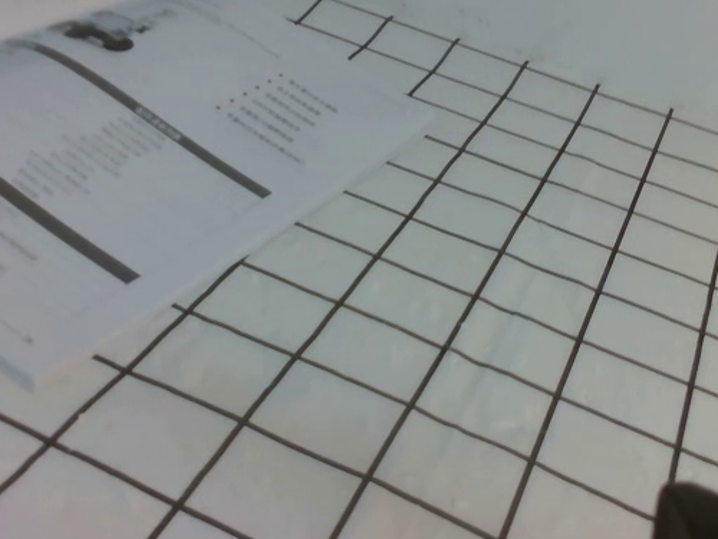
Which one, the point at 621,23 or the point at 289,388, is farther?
the point at 621,23

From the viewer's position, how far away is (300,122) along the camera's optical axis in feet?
1.500

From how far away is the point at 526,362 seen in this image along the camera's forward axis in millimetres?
356

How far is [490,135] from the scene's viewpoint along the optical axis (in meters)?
0.482

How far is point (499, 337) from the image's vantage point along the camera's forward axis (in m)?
0.365

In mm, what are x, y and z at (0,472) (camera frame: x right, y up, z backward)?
(-114, -65, -279)

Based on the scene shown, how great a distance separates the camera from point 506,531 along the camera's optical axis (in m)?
0.294

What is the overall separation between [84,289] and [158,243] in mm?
40

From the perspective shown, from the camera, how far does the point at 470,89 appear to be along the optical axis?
51.6cm

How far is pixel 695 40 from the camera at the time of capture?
513mm

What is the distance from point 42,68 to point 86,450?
23.2 cm

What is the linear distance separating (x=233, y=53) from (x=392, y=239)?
16.5 cm

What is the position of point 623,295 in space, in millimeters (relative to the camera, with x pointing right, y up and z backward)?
(122, -12, -400)

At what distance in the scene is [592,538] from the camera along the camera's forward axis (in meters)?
0.298

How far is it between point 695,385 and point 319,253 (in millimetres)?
170

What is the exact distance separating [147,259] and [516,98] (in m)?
0.257

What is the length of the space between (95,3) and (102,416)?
29.3cm

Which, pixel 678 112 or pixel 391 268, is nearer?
pixel 391 268

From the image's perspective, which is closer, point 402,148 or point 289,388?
point 289,388

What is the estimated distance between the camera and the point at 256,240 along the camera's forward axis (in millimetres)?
383

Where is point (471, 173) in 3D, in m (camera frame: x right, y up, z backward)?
(0.058, 0.050, -0.453)
